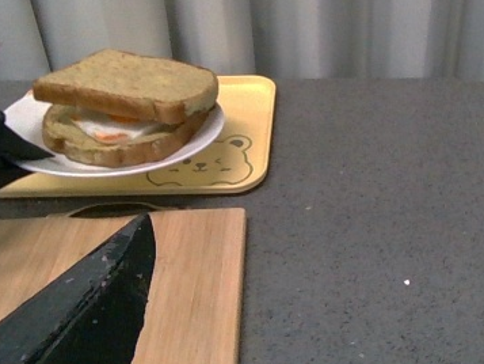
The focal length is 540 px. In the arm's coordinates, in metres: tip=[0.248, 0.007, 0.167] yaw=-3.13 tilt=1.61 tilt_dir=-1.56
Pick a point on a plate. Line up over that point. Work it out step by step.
Plate: at (201, 139)
Where the gripper would land: below the picture
Gap right in the picture ≈ -0.123 m
Gap up in the picture ≈ 0.339 m
Picture right, in the arm's axes = (cos(yaw), sin(yaw)) = (cos(-3.13), sin(-3.13)) = (-1.000, -0.012)
Picture up, in the arm's axes = (-sin(yaw), cos(yaw)) = (0.012, -1.000)
Move = gap right × picture right + gap up × picture up = -0.123 × (-1.000, -0.012) + 0.339 × (0.012, -1.000) = (0.127, -0.338) m
Goal = tip + move = (0.248, 0.007) + (0.127, -0.338) = (0.375, -0.331) m
Length of the move = √(0.127² + (-0.338)²) = 0.361 m
Already lined up (within 0.02 m)? 0.361 ≥ 0.02, so no
